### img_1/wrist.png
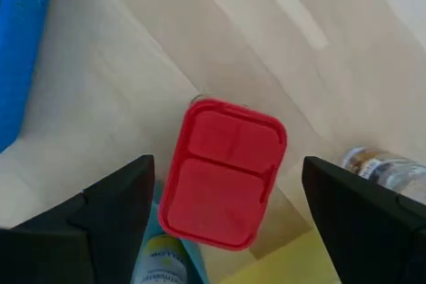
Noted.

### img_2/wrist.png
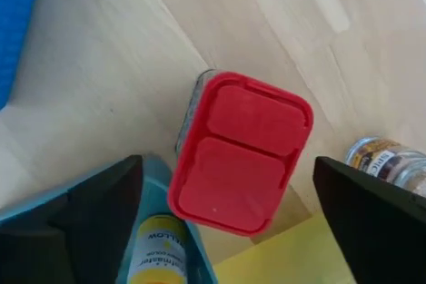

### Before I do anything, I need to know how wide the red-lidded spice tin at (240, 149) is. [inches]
1.9

